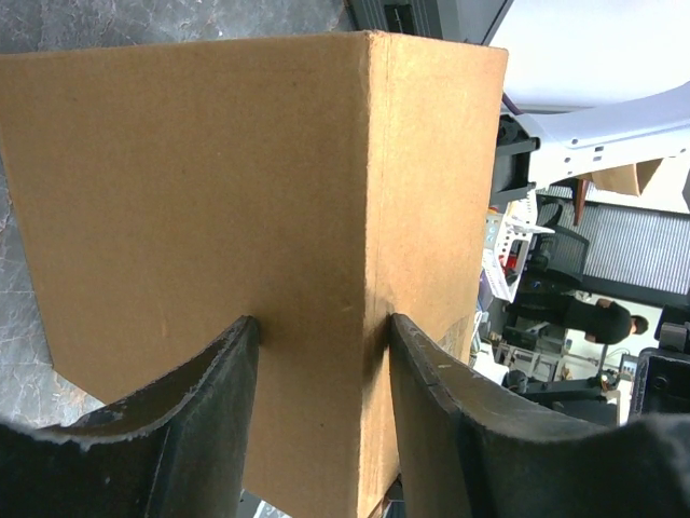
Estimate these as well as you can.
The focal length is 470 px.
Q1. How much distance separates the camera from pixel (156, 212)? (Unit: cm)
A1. 15.0 cm

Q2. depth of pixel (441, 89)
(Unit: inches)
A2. 5.2 in

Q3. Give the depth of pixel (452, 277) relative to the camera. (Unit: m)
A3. 0.171 m

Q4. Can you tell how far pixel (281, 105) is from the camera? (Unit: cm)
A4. 11.1 cm

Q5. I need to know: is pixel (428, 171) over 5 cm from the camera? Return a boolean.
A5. true

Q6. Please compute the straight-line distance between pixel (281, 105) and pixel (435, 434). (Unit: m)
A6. 0.080 m

